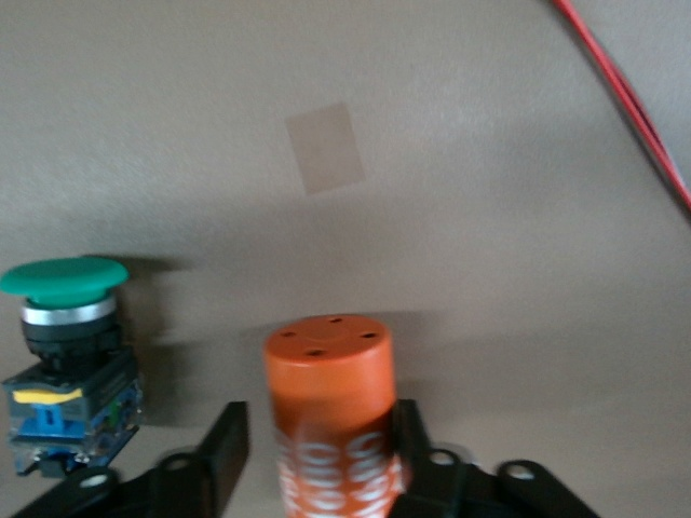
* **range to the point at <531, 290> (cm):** 16
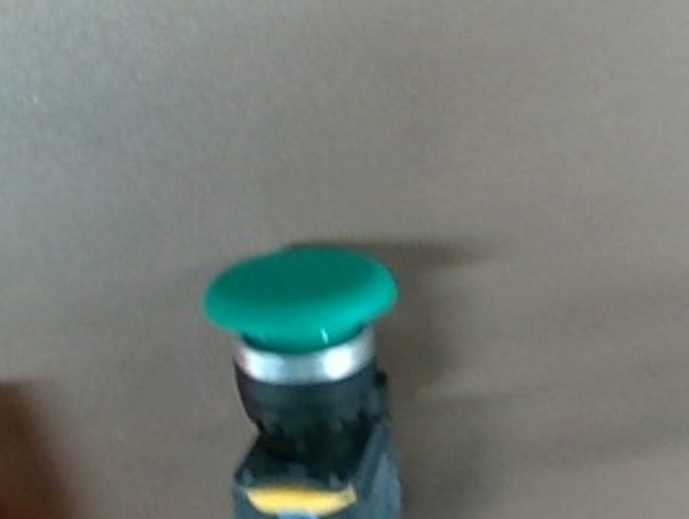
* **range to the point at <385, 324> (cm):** 22
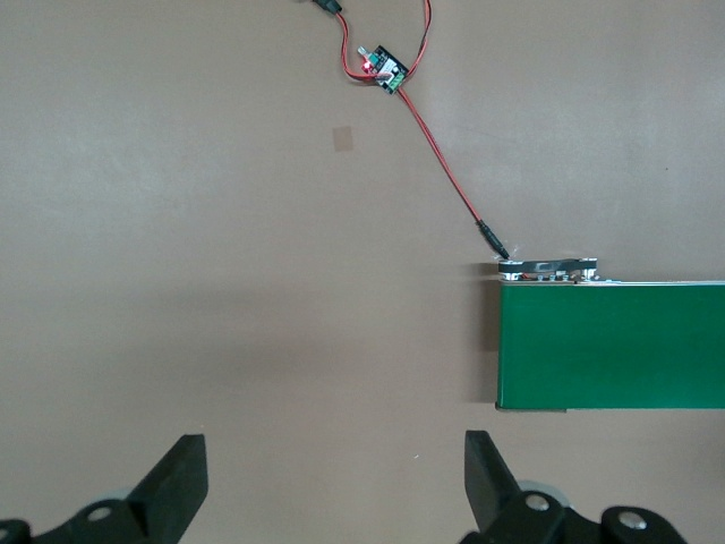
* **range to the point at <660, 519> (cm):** 10
